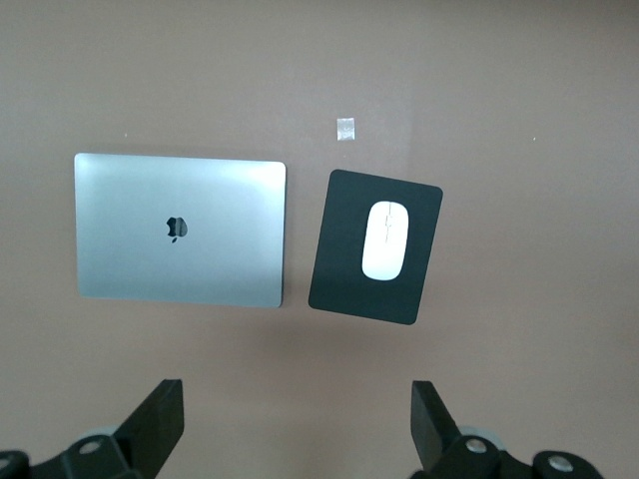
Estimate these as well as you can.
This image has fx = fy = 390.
the mouse at (385, 240) horizontal side vs hand: Right.
the mouse at (385, 240) forward offset from fingertips along the gripper's axis: 15.9 in.
